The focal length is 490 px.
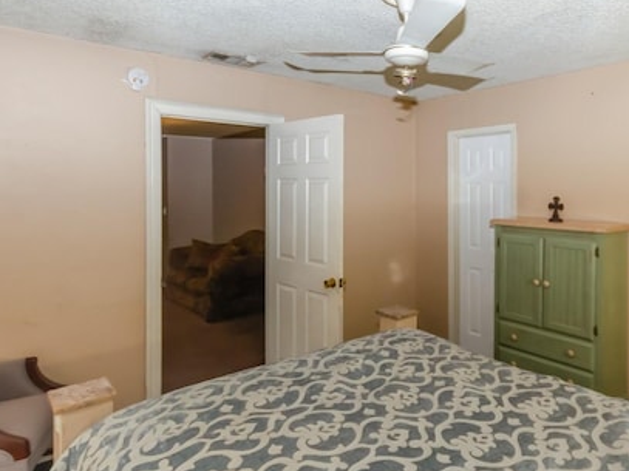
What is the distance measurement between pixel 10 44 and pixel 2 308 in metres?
1.38

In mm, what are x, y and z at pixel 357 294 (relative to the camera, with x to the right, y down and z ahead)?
(375, 493, 4037)

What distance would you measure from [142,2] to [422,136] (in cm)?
262

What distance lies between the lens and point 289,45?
9.37 feet

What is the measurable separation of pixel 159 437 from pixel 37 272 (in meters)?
1.80

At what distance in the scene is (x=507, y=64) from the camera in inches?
119

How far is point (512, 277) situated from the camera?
3.16 m

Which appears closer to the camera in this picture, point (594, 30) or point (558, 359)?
point (594, 30)

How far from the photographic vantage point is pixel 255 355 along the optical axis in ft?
15.2

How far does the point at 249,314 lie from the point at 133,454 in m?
4.81

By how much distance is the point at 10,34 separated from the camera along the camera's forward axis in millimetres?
2824

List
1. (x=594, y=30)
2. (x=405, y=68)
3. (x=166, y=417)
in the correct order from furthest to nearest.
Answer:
(x=594, y=30)
(x=405, y=68)
(x=166, y=417)

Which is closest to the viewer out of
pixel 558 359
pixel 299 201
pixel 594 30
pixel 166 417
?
pixel 166 417

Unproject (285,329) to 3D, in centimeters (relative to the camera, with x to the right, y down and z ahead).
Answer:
(-20, 70, 364)

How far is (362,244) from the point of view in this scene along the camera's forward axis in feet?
13.4

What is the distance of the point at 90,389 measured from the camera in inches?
72.0

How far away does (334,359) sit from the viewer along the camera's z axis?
2.11 m

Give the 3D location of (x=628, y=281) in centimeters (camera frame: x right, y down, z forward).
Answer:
(202, 30, 288)

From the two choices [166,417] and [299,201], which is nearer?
[166,417]

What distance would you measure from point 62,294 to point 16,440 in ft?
3.02

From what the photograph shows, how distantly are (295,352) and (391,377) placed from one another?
1.70 m

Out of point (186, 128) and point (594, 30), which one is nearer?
point (594, 30)

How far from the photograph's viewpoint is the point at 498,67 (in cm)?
312
